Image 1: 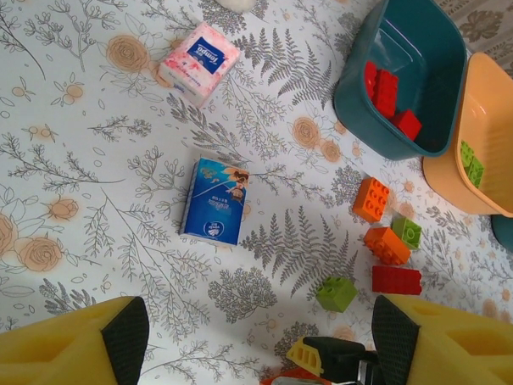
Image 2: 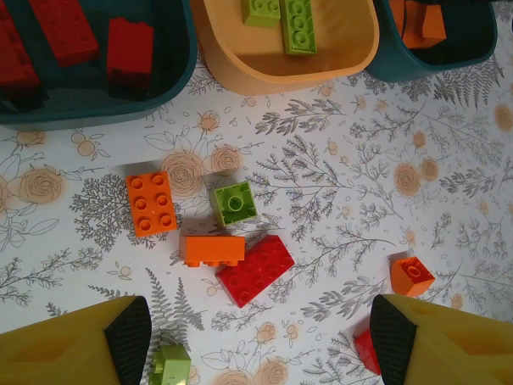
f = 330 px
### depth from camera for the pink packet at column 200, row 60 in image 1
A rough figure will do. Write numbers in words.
thirty-two centimetres

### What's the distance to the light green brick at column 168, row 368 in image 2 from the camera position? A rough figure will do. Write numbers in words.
twenty-four centimetres

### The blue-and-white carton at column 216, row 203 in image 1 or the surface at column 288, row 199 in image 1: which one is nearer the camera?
the blue-and-white carton at column 216, row 203 in image 1

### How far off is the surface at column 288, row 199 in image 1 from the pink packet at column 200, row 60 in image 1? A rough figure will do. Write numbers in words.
seventeen centimetres

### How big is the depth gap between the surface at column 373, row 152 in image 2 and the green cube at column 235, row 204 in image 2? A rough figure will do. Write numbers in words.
nine centimetres

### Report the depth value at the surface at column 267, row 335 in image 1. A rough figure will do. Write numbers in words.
thirty-four centimetres

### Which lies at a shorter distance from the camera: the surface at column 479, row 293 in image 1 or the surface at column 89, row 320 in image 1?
the surface at column 89, row 320 in image 1

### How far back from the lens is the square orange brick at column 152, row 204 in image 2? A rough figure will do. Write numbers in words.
twenty-six centimetres

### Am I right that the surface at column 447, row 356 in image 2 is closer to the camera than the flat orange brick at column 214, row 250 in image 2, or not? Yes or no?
yes

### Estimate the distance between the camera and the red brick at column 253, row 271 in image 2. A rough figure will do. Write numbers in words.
twenty-eight centimetres

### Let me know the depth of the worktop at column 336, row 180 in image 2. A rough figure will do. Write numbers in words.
thirty-five centimetres

